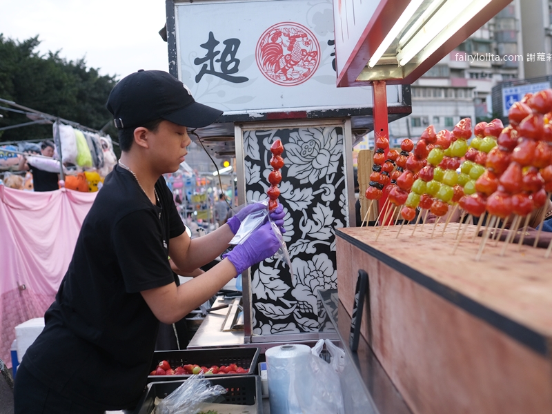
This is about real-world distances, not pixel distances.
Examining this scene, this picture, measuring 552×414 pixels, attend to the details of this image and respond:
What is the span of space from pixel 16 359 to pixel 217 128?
3112mm

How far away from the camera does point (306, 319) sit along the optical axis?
3870 mm

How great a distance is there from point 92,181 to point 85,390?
9.30 metres

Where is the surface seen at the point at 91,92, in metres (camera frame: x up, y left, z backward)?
(9.62, 15.53, -38.00)

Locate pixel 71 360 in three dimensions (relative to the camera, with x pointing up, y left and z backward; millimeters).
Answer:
(-693, 923, -2040)

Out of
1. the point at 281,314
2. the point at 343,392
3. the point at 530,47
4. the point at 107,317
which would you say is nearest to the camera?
the point at 107,317

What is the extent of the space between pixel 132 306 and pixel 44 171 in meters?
9.16

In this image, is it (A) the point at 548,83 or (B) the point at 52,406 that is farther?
(A) the point at 548,83

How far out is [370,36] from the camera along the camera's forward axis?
6.78 feet

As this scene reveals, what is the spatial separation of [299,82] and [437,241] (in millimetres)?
2484

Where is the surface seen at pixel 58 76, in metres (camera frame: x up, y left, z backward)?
(9.34, 15.56, -32.44)

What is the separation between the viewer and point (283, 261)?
3.84 meters

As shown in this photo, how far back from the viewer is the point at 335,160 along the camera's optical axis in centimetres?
384

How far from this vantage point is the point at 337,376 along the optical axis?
2446mm

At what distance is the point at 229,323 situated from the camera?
14.1ft

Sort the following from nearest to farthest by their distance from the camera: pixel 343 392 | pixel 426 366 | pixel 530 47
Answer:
pixel 426 366
pixel 343 392
pixel 530 47

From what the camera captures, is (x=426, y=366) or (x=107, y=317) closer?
(x=426, y=366)

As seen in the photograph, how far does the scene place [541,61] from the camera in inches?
2075

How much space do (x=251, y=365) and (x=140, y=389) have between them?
79cm

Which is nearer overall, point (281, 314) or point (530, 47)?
point (281, 314)

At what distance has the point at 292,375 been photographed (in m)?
2.36

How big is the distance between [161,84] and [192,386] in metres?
1.60

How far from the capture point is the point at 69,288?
2125mm
